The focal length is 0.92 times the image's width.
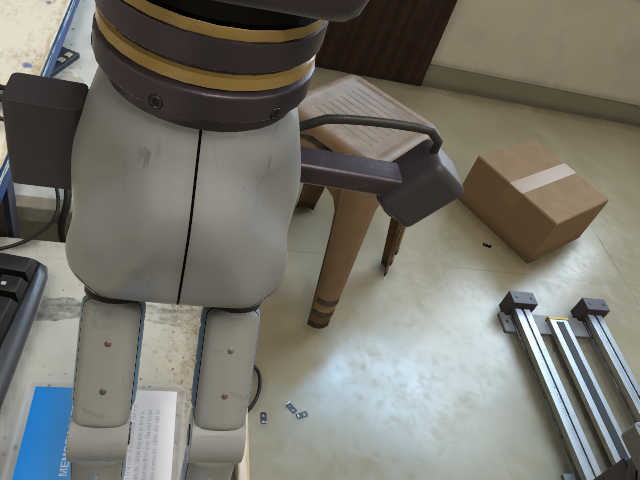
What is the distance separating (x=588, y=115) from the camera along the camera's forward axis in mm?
2461

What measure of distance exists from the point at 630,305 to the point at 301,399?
1.043 meters

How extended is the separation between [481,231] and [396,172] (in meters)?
1.585

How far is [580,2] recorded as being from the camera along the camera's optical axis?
2103 millimetres

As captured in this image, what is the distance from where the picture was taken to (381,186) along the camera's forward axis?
197 millimetres

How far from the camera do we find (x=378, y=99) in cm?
121.9

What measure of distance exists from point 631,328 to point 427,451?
780mm

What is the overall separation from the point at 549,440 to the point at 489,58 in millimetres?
1481

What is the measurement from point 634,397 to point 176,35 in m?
1.507

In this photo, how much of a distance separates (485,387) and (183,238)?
1.281m

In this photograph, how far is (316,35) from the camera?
0.480 feet

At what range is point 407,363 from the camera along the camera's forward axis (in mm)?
1311

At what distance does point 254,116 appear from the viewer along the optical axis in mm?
149

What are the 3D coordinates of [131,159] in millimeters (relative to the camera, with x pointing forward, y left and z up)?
(152, 49, 21)

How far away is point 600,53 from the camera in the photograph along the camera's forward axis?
89.12 inches

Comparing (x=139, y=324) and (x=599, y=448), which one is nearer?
(x=139, y=324)

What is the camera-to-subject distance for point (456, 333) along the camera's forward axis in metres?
1.413

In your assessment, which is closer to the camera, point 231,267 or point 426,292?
point 231,267

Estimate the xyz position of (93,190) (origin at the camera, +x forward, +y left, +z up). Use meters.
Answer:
(0.163, 0.063, 0.014)

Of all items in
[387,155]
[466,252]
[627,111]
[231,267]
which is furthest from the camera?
[627,111]

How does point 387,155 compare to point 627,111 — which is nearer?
point 387,155

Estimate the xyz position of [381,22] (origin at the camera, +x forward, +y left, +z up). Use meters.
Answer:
(2.054, -0.215, 0.759)

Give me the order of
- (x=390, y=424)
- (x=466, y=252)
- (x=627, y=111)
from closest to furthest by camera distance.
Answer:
(x=390, y=424)
(x=466, y=252)
(x=627, y=111)
